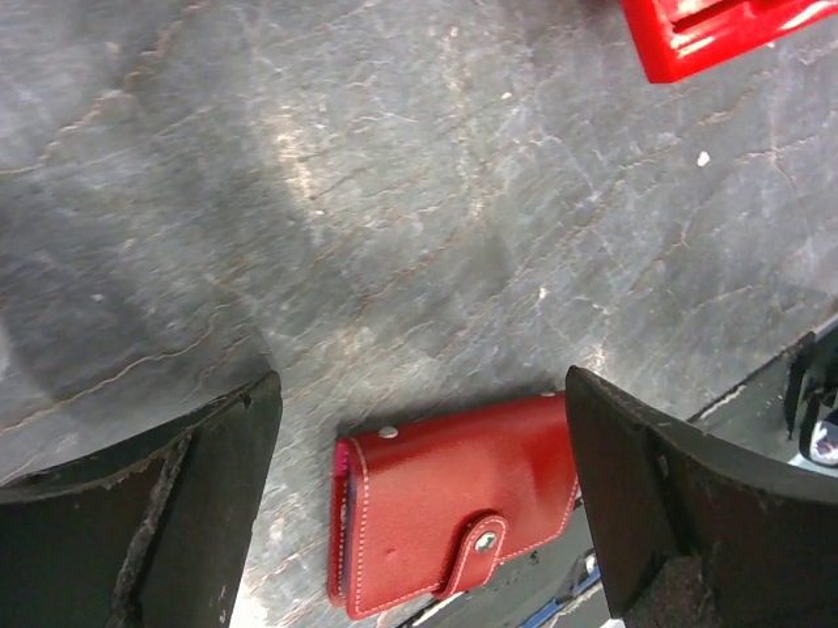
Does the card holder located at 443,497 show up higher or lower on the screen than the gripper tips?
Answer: lower
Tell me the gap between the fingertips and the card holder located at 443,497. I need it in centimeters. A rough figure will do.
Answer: 6
